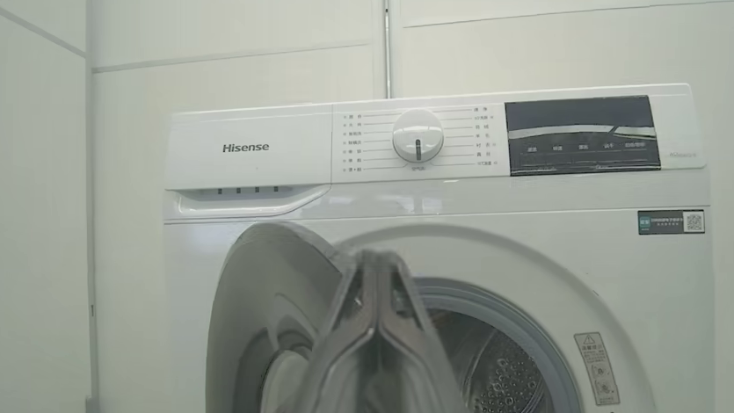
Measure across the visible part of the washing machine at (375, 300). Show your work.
Actual size ≈ 55.8 cm
Opposite edges: (170, 303), (712, 297)
Apparent size = sqrt((712 - 170)^2 + (303 - 297)^2) = 542 px
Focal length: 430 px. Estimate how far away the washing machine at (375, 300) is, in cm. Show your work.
Depth = focal length * actual size / apparent size = 430 * 55.8 / 542 = 44.3 cm
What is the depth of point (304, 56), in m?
1.111
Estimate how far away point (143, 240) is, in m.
1.168
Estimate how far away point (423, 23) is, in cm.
106.0
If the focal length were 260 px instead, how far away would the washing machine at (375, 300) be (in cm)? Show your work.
Depth = focal length * actual size / apparent size = 260 * 55.8 / 542 = 26.8 cm
